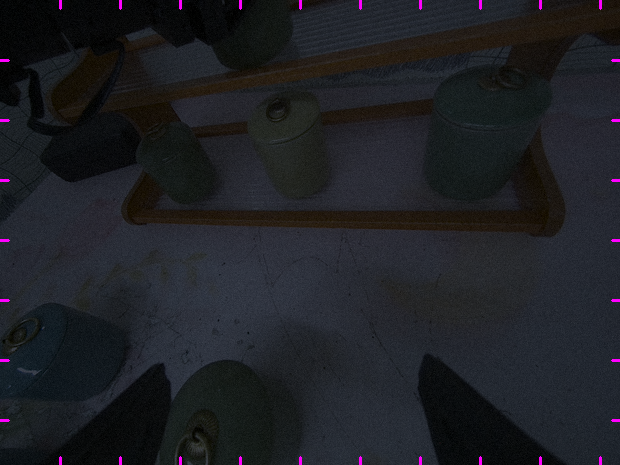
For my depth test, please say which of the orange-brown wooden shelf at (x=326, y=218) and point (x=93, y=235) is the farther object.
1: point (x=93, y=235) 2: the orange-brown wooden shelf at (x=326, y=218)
1
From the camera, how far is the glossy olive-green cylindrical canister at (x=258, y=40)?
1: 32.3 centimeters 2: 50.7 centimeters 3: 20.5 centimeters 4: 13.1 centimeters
3
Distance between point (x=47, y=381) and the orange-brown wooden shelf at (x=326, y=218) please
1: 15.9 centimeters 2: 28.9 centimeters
2
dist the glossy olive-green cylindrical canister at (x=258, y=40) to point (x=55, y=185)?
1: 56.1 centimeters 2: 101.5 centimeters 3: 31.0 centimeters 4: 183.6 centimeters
1
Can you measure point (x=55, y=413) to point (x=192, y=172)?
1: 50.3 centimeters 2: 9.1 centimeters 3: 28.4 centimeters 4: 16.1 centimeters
3
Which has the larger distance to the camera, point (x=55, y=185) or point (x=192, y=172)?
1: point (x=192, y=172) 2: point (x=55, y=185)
2
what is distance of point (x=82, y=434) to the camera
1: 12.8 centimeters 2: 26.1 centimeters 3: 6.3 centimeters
3
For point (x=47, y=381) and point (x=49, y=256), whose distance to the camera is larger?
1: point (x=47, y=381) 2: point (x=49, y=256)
2
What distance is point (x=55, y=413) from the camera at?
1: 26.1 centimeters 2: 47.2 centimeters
1
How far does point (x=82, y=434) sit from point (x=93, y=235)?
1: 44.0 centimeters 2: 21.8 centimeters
1
